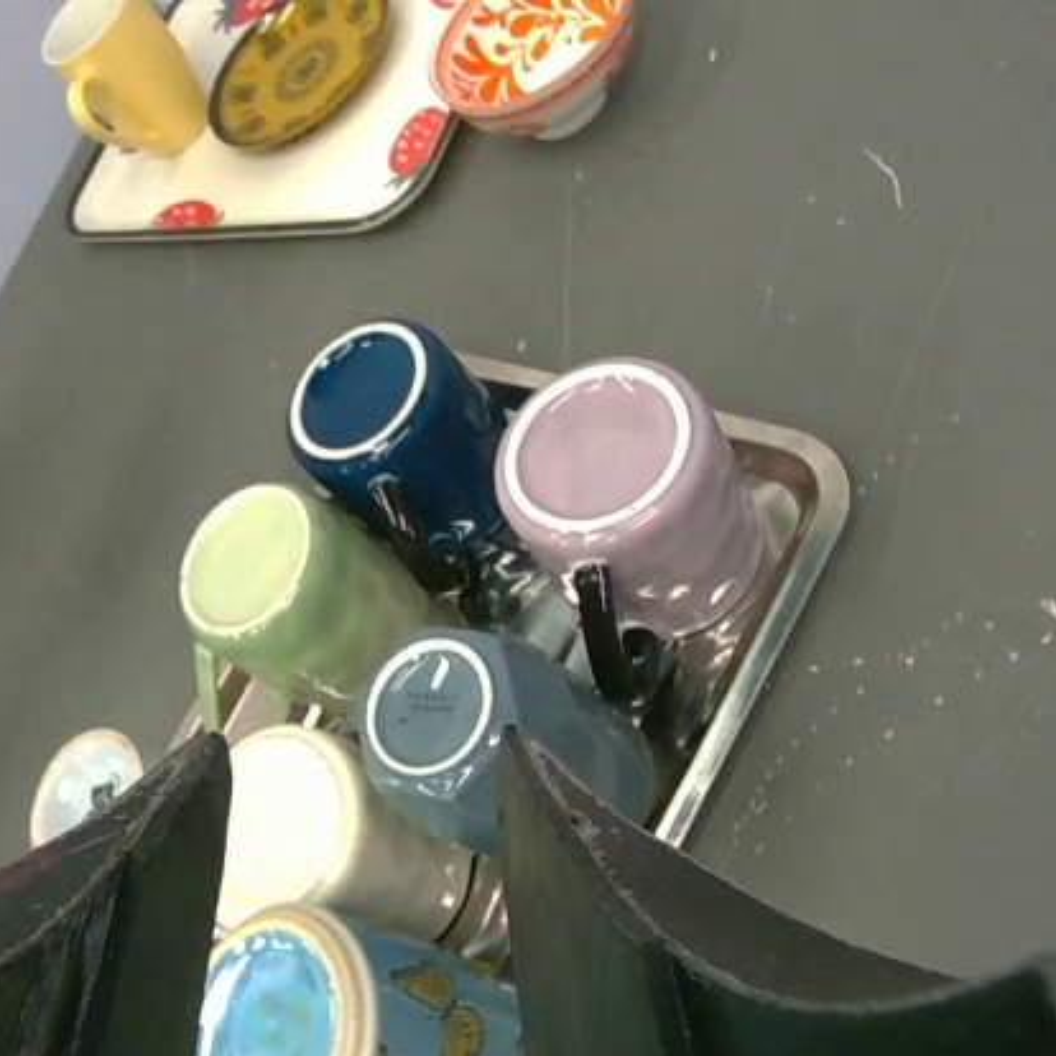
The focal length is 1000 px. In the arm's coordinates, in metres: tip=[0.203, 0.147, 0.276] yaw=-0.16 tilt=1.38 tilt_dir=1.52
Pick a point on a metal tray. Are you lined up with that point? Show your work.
Metal tray: at (799, 483)
Going straight down, the gripper lands at: (745, 974)
Error right in the picture ≈ 0.054 m
Error up in the picture ≈ 0.187 m
Picture right, in the arm's axes = (cos(yaw), sin(yaw)) = (cos(-0.16), sin(-0.16)) = (0.987, -0.159)
Picture up, in the arm's axes = (-sin(yaw), cos(yaw)) = (0.159, 0.987)
Move = error right × picture right + error up × picture up = 0.054 × (0.987, -0.159) + 0.187 × (0.159, 0.987) = (0.083, 0.176) m
Target = tip + move = (0.203, 0.147) + (0.083, 0.176) = (0.286, 0.323) m
Distance to move = √(0.083² + 0.176²) = 0.195 m
Lined up (within 0.02 m)? 0.195 ≥ 0.02, so no
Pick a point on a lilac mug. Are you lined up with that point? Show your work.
Lilac mug: at (623, 491)
Going straight down, the gripper lands at: (745, 974)
Error right in the picture ≈ 0.002 m
Error up in the picture ≈ 0.152 m
Picture right, in the arm's axes = (cos(yaw), sin(yaw)) = (cos(-0.16), sin(-0.16)) = (0.987, -0.159)
Picture up, in the arm's axes = (-sin(yaw), cos(yaw)) = (0.159, 0.987)
Move = error right × picture right + error up × picture up = 0.002 × (0.987, -0.159) + 0.152 × (0.159, 0.987) = (0.026, 0.150) m
Target = tip + move = (0.203, 0.147) + (0.026, 0.150) = (0.229, 0.297) m
Distance to move = √(0.026² + 0.150²) = 0.152 m
Lined up (within 0.02 m)? 0.152 ≥ 0.02, so no
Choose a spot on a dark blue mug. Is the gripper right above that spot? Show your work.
Dark blue mug: at (396, 432)
Going straight down, the gripper lands at: (745, 974)
Error right in the picture ≈ -0.090 m
Error up in the picture ≈ 0.213 m
Picture right, in the arm's axes = (cos(yaw), sin(yaw)) = (cos(-0.16), sin(-0.16)) = (0.987, -0.159)
Picture up, in the arm's axes = (-sin(yaw), cos(yaw)) = (0.159, 0.987)
Move = error right × picture right + error up × picture up = -0.090 × (0.987, -0.159) + 0.213 × (0.159, 0.987) = (-0.055, 0.225) m
Target = tip + move = (0.203, 0.147) + (-0.055, 0.225) = (0.148, 0.372) m
Distance to move = √((-0.055)² + 0.225²) = 0.232 m
Lined up (within 0.02 m)? 0.232 ≥ 0.02, so no
